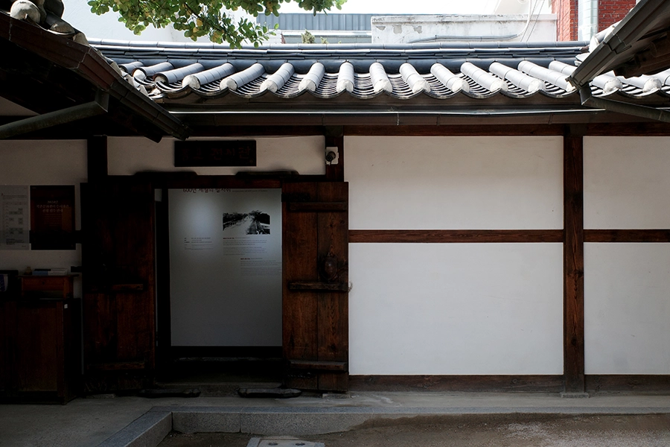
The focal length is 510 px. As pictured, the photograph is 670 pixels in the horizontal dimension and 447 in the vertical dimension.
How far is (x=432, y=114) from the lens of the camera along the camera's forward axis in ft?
16.1

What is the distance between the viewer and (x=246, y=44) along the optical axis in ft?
24.2

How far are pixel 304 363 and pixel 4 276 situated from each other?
3.48 metres

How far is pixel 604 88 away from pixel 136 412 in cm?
544

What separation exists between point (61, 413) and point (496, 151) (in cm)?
543

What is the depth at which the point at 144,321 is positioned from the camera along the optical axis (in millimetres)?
5855

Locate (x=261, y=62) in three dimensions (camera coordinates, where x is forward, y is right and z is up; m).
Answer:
(6.57, -0.94, 2.06)

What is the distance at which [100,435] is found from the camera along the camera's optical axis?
471cm

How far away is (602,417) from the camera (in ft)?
17.1

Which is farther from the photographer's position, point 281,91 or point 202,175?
point 202,175

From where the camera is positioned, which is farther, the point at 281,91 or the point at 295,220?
the point at 295,220

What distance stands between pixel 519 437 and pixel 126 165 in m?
5.10

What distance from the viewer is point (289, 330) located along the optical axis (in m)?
5.82

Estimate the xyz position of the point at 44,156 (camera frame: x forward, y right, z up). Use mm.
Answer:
(5891, -3348, 776)

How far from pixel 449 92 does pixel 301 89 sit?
4.64 ft

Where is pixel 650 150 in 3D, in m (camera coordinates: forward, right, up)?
(5.69, 3.51, 0.82)

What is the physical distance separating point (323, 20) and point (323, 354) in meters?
14.5

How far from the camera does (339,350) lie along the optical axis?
18.8 ft

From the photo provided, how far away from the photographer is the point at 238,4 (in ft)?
14.8

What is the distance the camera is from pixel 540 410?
5.27 m
